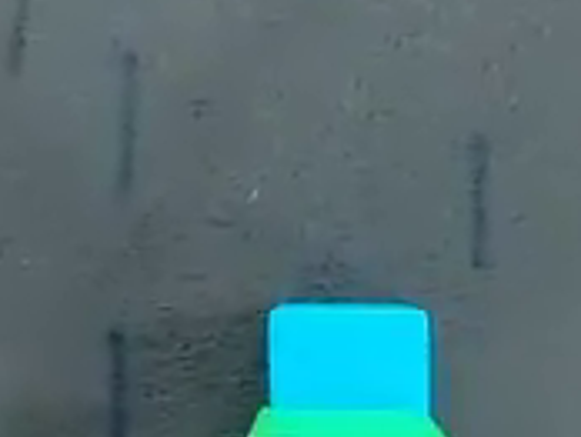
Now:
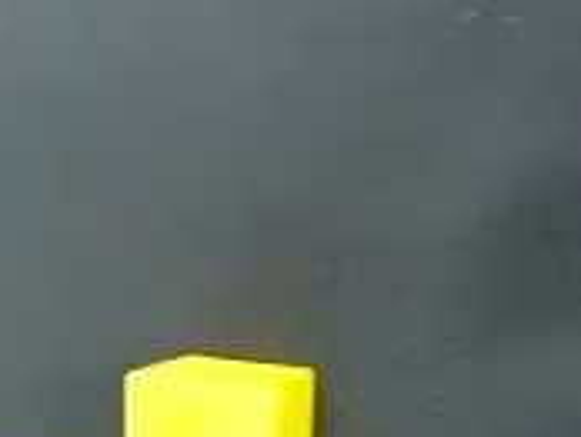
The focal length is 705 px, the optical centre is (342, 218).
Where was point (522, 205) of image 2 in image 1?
[19, 427]
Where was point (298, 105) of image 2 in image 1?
out of view
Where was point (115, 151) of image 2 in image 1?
out of view
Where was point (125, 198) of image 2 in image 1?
out of view
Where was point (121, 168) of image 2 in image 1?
out of view
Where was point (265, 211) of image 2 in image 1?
out of view
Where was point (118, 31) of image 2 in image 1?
out of view
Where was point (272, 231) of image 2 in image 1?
out of view
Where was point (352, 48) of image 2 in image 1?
out of view
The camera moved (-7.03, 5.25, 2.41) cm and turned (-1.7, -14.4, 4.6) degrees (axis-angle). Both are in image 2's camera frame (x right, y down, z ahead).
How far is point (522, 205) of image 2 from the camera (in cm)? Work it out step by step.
Same point in image 1: (19, 427)
Lens distortion: too large to triangulate
Depth ≈ 14.2 cm
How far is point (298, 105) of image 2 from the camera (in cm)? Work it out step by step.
Same point in image 1: out of view, so can't triangulate
Depth ≈ 15.3 cm
